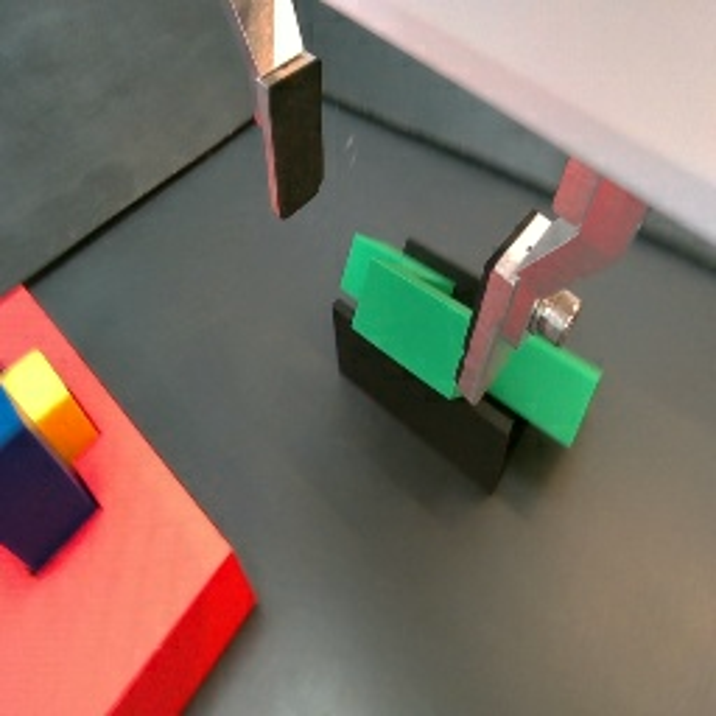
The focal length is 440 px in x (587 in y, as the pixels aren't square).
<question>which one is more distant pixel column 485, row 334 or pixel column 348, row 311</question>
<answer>pixel column 348, row 311</answer>
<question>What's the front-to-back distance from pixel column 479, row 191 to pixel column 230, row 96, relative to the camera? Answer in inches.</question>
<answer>3.3 inches</answer>
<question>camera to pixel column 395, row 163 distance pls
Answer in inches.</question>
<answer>17.6 inches</answer>
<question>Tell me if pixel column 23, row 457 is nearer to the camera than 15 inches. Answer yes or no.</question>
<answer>yes</answer>
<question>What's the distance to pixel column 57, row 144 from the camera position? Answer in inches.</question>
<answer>15.8 inches</answer>
